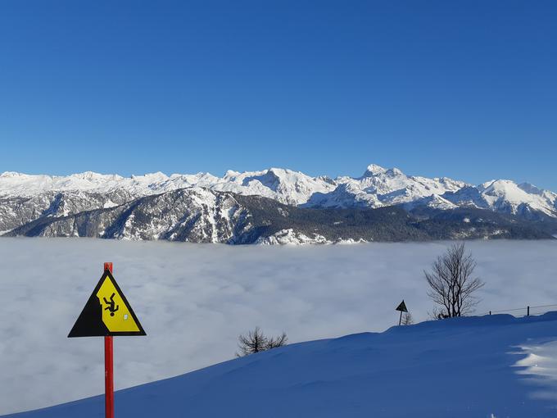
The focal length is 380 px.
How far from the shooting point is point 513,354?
36.4 feet

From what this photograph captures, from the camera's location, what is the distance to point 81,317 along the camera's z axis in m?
6.52

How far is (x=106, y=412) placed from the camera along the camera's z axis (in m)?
6.12

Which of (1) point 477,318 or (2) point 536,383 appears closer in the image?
(2) point 536,383

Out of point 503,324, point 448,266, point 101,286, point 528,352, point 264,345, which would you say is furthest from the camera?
point 264,345

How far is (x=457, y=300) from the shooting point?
148ft

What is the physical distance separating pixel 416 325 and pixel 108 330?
2159cm

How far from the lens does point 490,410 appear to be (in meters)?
6.68

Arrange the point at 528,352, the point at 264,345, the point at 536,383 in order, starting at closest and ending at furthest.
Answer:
the point at 536,383, the point at 528,352, the point at 264,345

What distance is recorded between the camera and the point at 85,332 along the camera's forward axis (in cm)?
642

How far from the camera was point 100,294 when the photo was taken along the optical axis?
21.3 ft

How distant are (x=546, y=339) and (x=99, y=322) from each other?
13994 mm

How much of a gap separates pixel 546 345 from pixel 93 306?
13020 mm

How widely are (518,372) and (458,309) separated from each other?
133 feet

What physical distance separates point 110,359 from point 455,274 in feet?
153

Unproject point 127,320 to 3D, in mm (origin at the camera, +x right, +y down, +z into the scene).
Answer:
(-2620, 1938, 6582)

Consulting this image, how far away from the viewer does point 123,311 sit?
6574 millimetres

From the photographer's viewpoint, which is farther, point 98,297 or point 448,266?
point 448,266

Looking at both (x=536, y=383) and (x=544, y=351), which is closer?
(x=536, y=383)

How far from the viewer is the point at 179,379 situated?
17.3 m

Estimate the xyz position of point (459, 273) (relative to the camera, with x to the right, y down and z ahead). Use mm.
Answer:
(21794, 7759, 45812)

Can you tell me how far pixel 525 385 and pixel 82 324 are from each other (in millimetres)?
8636

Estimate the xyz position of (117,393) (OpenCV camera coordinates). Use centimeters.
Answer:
(-698, 800, 1645)
